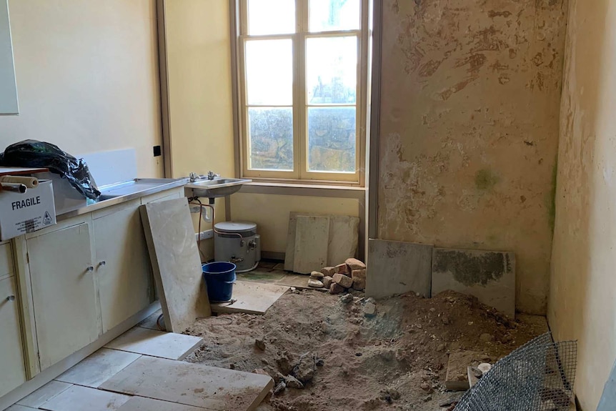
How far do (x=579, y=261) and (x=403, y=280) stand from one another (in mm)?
1304

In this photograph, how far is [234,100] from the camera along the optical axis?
4.91 metres

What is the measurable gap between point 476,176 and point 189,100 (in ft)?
8.29

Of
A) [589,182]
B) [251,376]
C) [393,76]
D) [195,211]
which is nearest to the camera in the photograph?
[589,182]

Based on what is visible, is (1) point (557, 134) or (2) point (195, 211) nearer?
(1) point (557, 134)

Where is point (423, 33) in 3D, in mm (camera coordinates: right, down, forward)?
(767, -1145, 3283)

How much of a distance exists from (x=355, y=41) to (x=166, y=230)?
2.44 meters

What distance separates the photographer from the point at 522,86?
125 inches

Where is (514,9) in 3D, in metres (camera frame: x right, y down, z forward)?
(1.30, -1.23, 3.12)

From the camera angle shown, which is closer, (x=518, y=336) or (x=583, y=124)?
(x=583, y=124)

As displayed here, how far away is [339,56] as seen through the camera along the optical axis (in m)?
4.57

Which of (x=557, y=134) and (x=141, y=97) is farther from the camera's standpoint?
(x=141, y=97)

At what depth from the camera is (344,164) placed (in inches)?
187

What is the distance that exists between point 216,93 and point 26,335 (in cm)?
286

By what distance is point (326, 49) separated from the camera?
4605 millimetres

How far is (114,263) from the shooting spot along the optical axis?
3.08 m

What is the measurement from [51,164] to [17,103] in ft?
1.69

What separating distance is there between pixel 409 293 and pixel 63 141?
2534 mm

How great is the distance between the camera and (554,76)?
3105mm

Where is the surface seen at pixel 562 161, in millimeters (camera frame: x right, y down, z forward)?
(1551, -270, 3016)

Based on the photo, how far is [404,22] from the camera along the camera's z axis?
10.9ft

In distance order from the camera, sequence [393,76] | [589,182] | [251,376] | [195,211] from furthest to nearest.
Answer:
1. [195,211]
2. [393,76]
3. [251,376]
4. [589,182]

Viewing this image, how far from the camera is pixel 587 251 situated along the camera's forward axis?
2.29 meters
